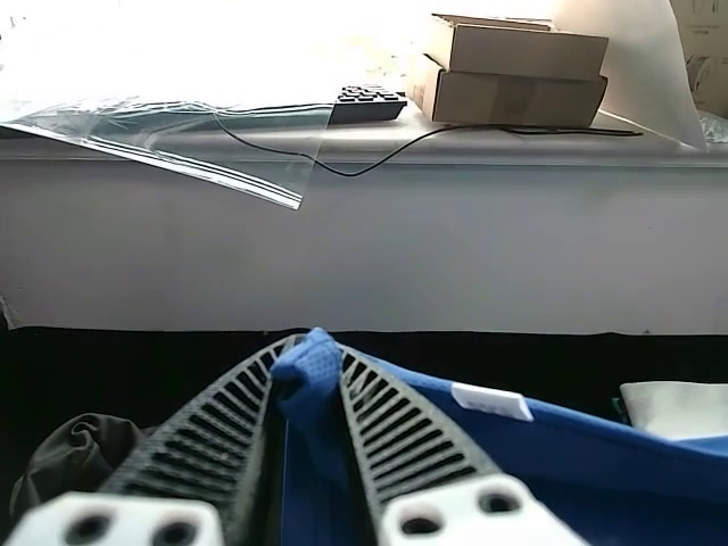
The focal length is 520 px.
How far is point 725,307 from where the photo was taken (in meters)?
0.682

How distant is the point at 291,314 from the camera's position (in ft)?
2.251

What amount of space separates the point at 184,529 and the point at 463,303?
2.058ft

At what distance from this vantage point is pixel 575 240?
0.632 meters

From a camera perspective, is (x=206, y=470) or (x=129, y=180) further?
(x=129, y=180)

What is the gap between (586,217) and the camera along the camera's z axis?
618mm

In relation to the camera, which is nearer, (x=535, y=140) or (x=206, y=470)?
(x=206, y=470)

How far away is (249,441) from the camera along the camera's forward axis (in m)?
0.093

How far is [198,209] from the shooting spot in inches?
24.46

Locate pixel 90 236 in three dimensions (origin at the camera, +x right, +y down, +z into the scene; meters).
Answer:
(-0.318, -0.036, 0.633)

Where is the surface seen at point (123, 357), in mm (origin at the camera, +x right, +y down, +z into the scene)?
(-324, 131, 738)

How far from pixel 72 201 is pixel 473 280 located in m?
0.496

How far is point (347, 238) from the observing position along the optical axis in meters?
0.635

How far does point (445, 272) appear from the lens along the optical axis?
2.148 feet

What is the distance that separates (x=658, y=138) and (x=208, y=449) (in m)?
0.634

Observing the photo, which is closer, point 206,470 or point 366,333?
point 206,470

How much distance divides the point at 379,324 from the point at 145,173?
0.344 m

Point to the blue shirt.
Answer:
[569, 456]
